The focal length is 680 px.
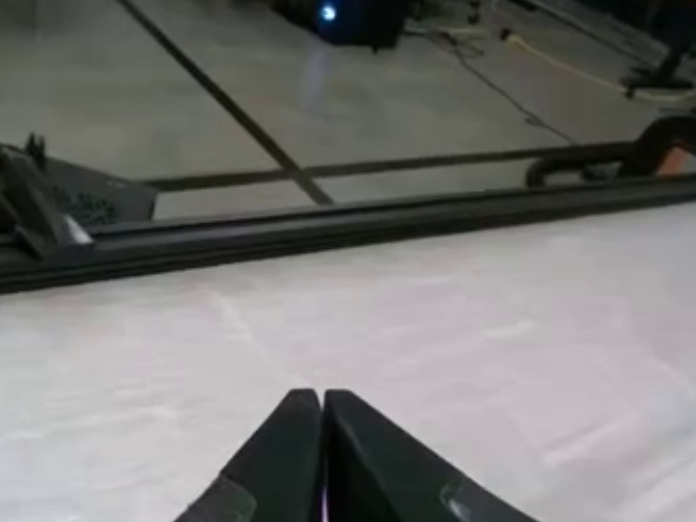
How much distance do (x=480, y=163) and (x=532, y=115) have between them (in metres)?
0.775

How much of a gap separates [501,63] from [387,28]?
781 mm

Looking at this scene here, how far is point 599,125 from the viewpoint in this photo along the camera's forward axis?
3487 millimetres

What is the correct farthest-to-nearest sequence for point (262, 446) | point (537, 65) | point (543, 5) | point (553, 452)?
point (543, 5)
point (537, 65)
point (553, 452)
point (262, 446)

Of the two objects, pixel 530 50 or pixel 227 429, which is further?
pixel 530 50

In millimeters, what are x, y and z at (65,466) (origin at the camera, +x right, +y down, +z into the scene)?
(-100, 73, 224)

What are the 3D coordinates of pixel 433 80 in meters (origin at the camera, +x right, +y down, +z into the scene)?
(0.385, -0.848, 3.319)

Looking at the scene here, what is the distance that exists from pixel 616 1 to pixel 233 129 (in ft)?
10.649

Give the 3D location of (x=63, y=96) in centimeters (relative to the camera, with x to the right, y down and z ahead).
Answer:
(-95.6, -55.3, 219.0)

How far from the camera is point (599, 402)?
0.352 meters

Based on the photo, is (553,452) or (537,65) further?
(537,65)

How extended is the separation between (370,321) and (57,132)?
1.928m

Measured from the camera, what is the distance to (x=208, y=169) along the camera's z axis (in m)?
2.065

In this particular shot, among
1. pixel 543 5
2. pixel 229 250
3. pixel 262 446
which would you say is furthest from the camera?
pixel 543 5

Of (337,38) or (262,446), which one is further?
(337,38)

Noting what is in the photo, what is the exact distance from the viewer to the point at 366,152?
247.9 cm

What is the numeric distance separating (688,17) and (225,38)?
9.447ft

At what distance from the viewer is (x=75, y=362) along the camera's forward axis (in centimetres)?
26.4

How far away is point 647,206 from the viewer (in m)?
0.583

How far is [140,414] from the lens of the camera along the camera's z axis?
25.4cm

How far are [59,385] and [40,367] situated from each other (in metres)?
0.013

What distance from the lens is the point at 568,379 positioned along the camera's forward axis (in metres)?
0.358

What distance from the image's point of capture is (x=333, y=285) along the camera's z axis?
0.362 m
